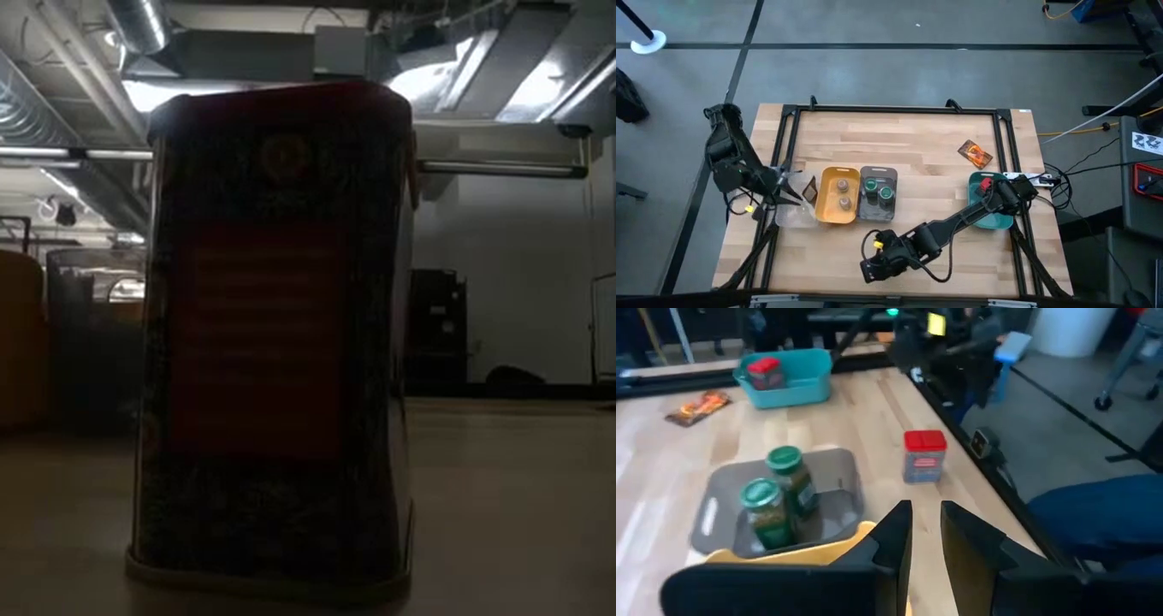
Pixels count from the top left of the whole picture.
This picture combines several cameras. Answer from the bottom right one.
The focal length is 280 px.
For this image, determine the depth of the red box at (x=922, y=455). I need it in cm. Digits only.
43.7
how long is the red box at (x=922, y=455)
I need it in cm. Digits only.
9.3
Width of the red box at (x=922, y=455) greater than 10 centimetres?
Nope
